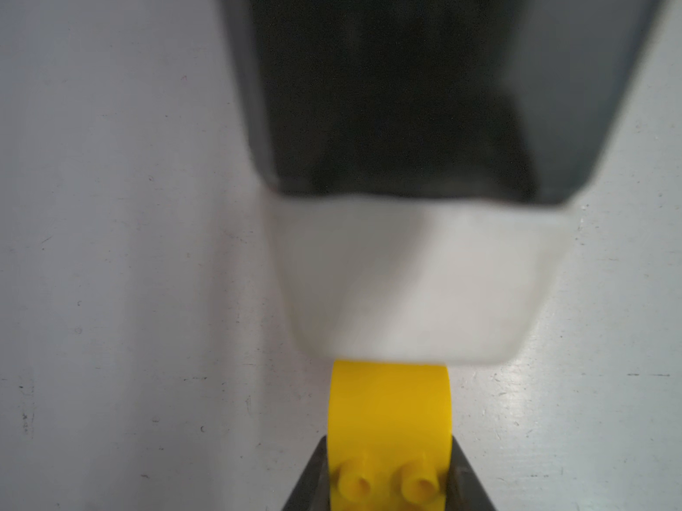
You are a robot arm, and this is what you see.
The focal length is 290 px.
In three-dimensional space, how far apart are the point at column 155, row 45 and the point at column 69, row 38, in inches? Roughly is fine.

Somewhere around 2 inches.

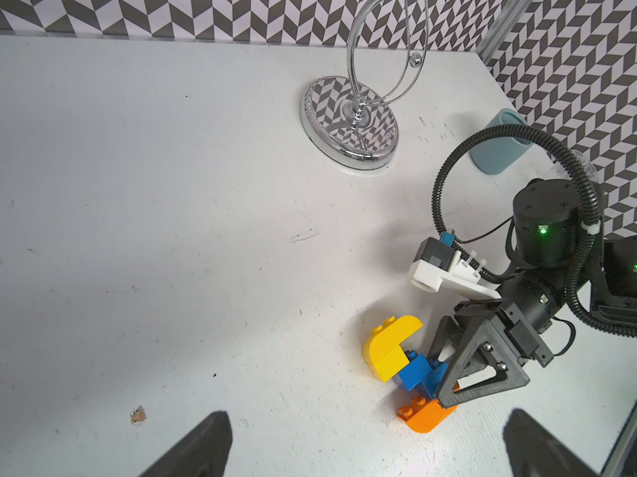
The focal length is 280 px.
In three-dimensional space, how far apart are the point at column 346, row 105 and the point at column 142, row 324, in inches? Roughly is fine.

Somewhere around 14 inches.

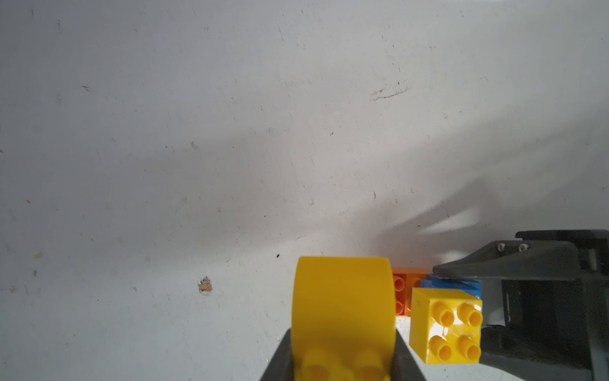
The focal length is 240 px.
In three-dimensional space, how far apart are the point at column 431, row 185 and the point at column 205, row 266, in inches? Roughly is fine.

Somewhere around 8 inches.

